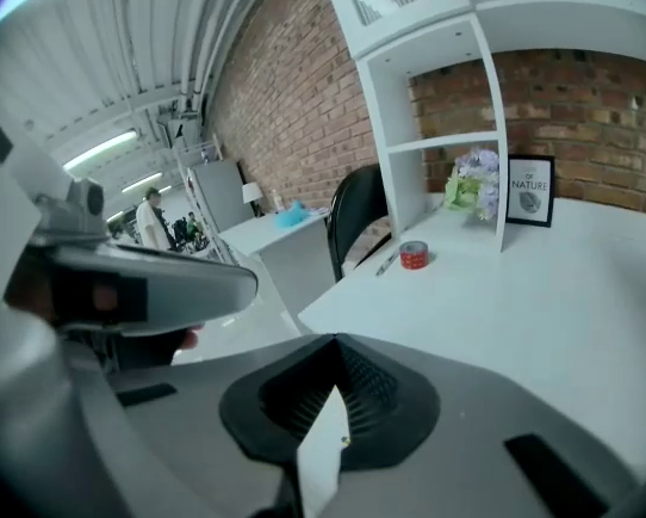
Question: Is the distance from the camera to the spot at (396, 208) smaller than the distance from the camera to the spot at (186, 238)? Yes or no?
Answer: Yes

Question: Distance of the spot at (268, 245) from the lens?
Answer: Roughly 0.895 m

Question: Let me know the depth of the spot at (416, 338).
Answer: Roughly 0.230 m

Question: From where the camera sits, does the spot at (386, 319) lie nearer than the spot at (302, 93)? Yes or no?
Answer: Yes

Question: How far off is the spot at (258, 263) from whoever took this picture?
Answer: Roughly 1.027 m

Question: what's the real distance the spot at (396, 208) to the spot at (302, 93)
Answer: Roughly 0.937 m

